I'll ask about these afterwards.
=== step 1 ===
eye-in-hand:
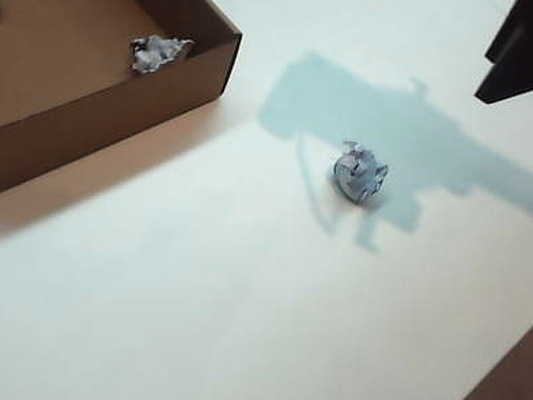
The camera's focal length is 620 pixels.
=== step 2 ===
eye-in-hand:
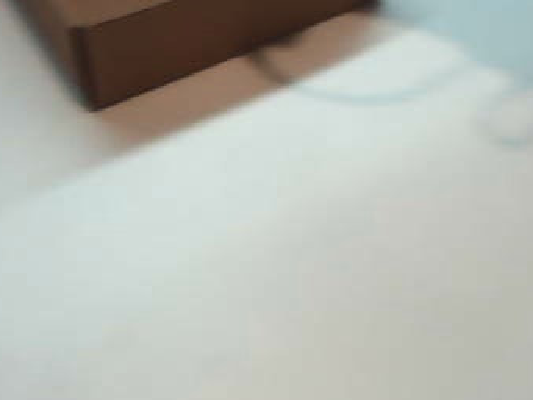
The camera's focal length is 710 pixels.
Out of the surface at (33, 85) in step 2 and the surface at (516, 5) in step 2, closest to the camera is the surface at (33, 85) in step 2.
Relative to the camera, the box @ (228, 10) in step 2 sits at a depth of 15.0 in.
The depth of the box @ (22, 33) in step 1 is 18.2 in.
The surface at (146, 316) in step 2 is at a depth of 13.3 in.
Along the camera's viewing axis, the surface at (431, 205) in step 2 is 15.3 in out.
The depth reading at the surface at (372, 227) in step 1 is 17.9 in.
